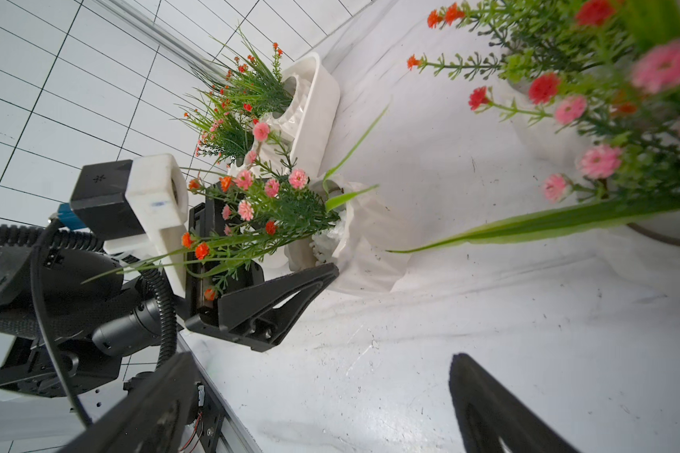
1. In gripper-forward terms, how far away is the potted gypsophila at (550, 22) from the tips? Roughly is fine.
That'd be 0.08 meters.
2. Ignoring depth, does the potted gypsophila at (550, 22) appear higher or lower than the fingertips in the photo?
The potted gypsophila at (550, 22) is higher in the photo.
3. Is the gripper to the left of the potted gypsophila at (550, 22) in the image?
Yes.
